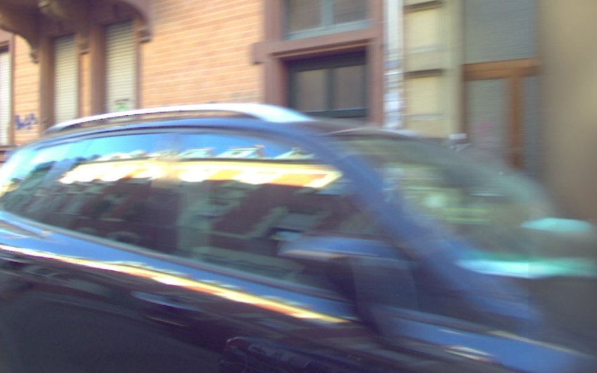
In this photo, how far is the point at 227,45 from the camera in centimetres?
782

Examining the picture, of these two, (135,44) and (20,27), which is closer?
(135,44)

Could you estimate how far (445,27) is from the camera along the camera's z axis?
20.0ft

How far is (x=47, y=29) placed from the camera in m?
10.4

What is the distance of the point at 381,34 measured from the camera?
21.1 feet

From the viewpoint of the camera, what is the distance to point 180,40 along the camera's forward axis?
8.35 m

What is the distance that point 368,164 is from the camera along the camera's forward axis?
69.9 inches

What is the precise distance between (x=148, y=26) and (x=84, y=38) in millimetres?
1599

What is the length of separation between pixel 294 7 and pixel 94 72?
147 inches

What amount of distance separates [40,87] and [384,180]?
8958 mm

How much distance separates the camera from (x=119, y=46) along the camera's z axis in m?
9.44

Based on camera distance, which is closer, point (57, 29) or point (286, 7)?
point (286, 7)

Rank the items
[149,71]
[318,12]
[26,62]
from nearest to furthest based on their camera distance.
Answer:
[318,12], [149,71], [26,62]

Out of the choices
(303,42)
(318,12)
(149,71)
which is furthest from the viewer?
(149,71)

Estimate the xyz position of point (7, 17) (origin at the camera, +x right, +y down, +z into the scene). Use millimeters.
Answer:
(-4921, -2761, 10079)

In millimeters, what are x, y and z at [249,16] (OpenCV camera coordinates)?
(-607, -2050, 7582)

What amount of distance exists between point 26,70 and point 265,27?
18.9ft

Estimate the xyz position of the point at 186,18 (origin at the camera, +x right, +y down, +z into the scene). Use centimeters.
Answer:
(-152, -221, 825)

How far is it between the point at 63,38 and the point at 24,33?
0.68 m

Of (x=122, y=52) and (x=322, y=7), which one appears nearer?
(x=322, y=7)

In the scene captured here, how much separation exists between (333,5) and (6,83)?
25.1 feet

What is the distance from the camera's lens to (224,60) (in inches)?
310

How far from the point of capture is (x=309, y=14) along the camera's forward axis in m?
7.97
